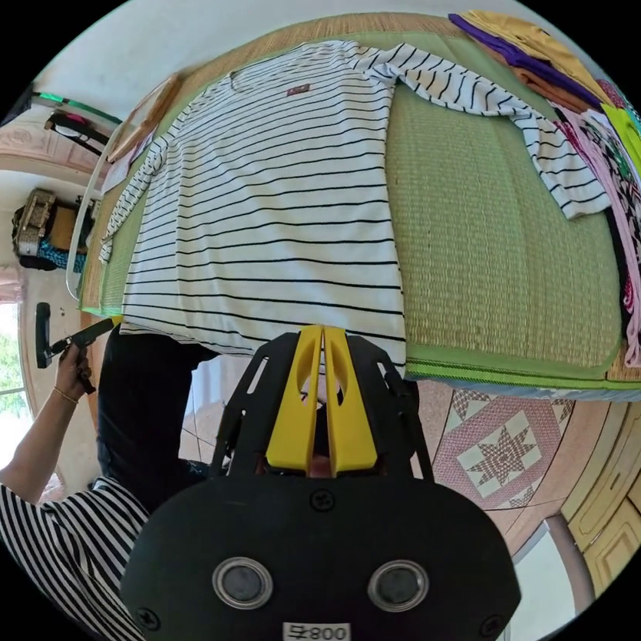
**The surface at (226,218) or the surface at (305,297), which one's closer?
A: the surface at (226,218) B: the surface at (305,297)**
B: the surface at (305,297)

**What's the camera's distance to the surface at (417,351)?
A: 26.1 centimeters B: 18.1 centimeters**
B: 18.1 centimeters

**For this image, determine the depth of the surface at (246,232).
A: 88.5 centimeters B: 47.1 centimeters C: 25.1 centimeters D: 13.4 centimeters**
C: 25.1 centimeters

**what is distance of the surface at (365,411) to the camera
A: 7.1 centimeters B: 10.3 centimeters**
A: 7.1 centimeters

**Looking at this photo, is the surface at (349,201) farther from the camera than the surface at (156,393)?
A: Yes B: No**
B: No

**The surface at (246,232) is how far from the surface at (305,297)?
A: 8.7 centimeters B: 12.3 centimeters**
B: 12.3 centimeters

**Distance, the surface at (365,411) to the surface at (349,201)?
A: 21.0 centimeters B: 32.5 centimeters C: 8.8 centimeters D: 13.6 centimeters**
A: 21.0 centimeters

